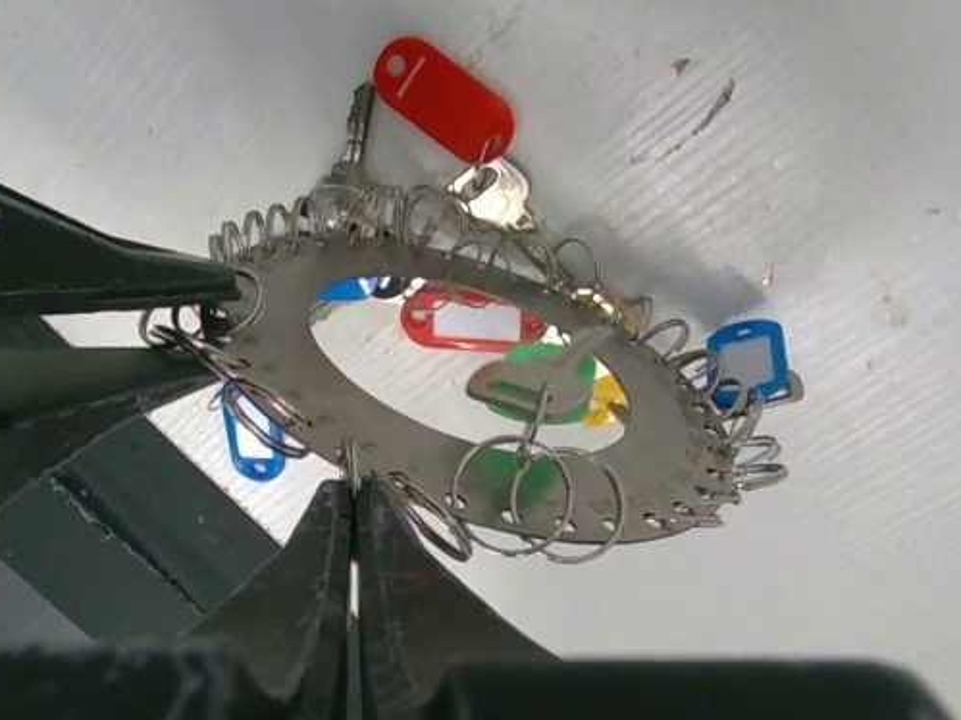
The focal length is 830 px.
- What is the length of the red-tagged key located at (432, 91) at its widest or tallest, whichever is longer?
A) 1.9 inches B) 1.0 inches
- A)
- What's the red-tagged key located at (432, 91)'s width? [inches]
- 0.8 inches.
- What depth would a depth sensor at the camera report for the blue-tagged key located at (262, 470)?
A) 13.3 inches B) 7.5 inches
- A)
- What distance separates the red-tagged key located at (432, 91) from the camera?
A) 10.0 inches B) 17.6 inches
- A)
